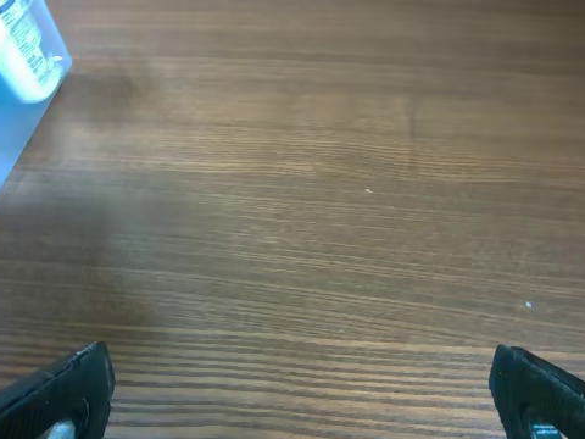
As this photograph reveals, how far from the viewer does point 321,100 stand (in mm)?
337

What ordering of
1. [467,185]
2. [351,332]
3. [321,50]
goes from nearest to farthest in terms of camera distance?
[351,332] → [467,185] → [321,50]

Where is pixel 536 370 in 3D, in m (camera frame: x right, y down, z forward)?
(0.049, 0.030, 0.076)

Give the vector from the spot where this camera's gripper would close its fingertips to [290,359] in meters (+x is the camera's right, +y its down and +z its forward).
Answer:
(-0.005, 0.038, 0.112)

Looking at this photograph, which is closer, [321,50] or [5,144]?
[5,144]

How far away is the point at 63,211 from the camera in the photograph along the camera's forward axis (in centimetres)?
27.6

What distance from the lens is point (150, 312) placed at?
227mm

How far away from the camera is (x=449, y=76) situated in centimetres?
35.1

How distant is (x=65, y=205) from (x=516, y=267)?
0.975ft

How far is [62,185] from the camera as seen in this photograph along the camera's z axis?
0.290m

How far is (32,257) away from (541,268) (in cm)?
31.3

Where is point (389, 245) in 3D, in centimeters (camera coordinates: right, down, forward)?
(6.1, 1.6, 24.5)

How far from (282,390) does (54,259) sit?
165 millimetres

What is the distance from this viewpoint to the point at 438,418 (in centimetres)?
18.5

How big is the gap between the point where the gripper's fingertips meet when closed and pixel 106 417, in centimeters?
5.0

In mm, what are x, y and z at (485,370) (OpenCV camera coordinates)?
(99, 77, 196)

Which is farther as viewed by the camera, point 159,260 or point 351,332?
point 159,260

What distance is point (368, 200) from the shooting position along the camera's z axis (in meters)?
0.268

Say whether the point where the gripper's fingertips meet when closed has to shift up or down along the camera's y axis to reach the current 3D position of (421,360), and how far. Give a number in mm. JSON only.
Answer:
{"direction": "down", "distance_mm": 39}

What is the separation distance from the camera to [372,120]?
12.56 inches

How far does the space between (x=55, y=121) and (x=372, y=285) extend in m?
0.291

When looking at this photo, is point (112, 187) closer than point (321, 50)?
Yes

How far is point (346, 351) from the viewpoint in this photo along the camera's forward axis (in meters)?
0.207

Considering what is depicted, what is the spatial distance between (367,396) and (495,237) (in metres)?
0.130

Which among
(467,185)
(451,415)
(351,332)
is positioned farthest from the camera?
(467,185)

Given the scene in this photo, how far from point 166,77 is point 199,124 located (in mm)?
80

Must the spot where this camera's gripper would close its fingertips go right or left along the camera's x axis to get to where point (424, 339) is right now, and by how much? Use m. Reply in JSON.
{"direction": "right", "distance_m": 0.066}
